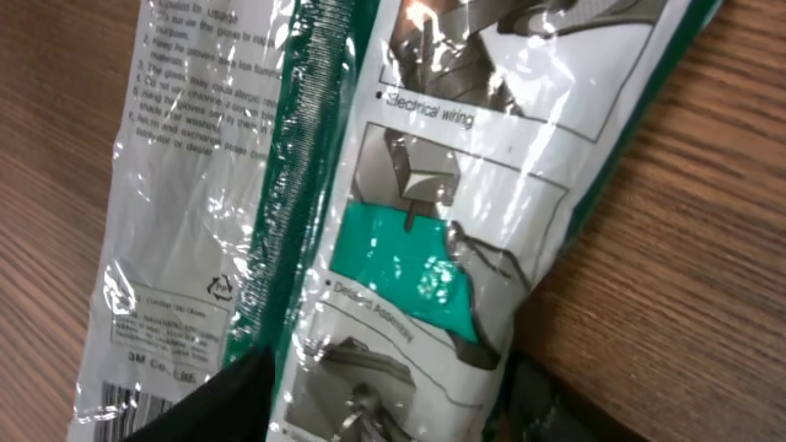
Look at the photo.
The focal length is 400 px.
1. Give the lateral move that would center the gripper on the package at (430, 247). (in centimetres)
right 0.8 centimetres
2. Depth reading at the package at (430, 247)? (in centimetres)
approx. 7.8 centimetres
